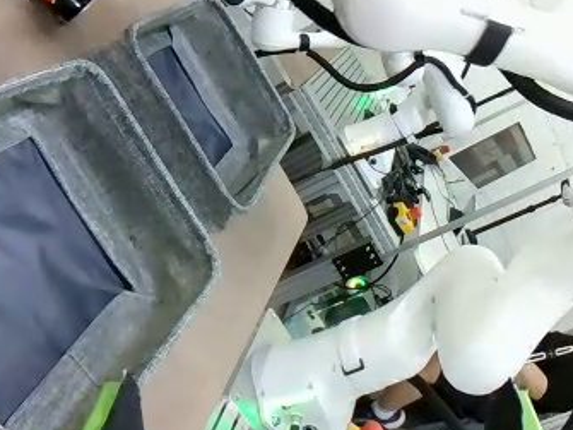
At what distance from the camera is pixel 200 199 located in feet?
2.010

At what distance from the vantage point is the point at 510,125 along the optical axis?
3.082 metres

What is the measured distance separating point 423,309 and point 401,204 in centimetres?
133.6

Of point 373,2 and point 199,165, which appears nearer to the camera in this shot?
point 373,2

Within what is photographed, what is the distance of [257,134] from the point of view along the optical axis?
2.840 ft

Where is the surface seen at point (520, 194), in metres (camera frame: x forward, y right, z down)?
(3.201, 1.260, -0.118)

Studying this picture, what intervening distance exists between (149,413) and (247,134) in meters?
0.460

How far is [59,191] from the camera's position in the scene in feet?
1.690

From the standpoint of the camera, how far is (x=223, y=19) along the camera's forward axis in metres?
0.807

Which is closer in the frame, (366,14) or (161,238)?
(366,14)

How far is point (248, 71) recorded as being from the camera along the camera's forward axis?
0.836m

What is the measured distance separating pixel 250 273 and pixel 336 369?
0.684 feet

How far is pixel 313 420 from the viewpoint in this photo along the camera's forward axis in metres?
0.890

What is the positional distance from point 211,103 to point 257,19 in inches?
25.70

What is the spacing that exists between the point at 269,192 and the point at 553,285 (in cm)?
41.6

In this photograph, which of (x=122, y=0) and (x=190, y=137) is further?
(x=122, y=0)

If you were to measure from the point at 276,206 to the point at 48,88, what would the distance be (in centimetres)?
46.6

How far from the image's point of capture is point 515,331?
71.8 centimetres

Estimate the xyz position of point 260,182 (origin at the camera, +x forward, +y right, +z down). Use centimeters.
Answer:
(70.2, -2.9, -3.7)

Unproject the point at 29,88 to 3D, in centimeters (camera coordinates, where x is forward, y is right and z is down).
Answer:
(43.6, -19.2, -9.6)

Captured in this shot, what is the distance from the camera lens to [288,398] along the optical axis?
87.7 cm

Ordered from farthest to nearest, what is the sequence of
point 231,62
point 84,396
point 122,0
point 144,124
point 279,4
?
point 279,4
point 231,62
point 122,0
point 144,124
point 84,396

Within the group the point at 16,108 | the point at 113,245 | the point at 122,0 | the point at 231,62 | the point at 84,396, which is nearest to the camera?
the point at 84,396
